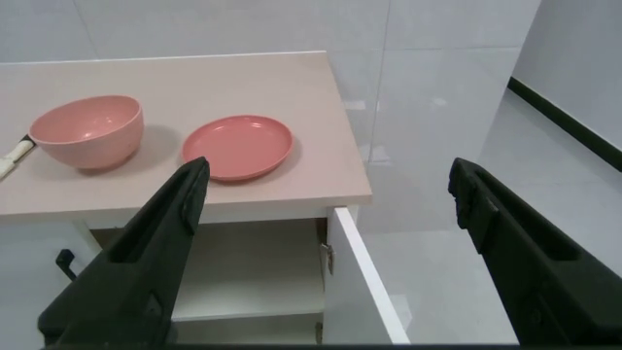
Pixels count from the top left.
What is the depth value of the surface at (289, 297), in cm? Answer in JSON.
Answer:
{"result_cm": 68.4}
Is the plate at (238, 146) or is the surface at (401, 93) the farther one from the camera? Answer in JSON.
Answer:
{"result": "surface at (401, 93)"}
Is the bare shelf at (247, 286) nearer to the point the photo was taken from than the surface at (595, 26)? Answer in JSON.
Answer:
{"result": true}
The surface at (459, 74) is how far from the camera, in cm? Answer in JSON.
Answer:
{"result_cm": 95.0}
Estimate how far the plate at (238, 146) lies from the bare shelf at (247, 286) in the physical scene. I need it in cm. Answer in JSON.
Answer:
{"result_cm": 35.4}
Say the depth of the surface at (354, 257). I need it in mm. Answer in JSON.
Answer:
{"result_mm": 374}
